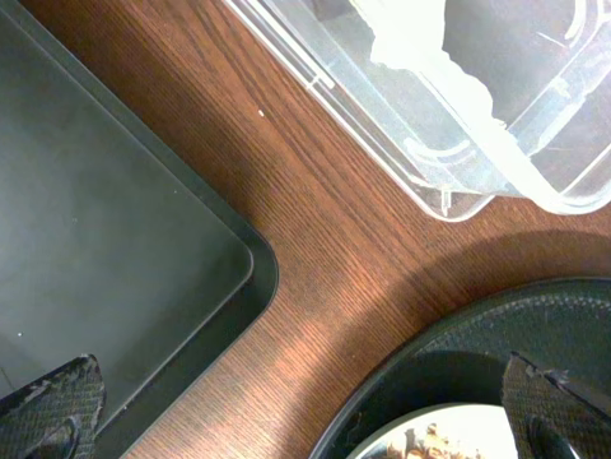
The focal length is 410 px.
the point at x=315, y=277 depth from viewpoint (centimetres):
24
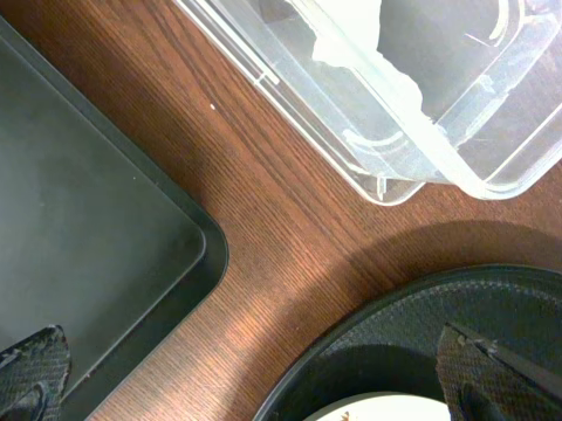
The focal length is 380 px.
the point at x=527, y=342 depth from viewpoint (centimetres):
28
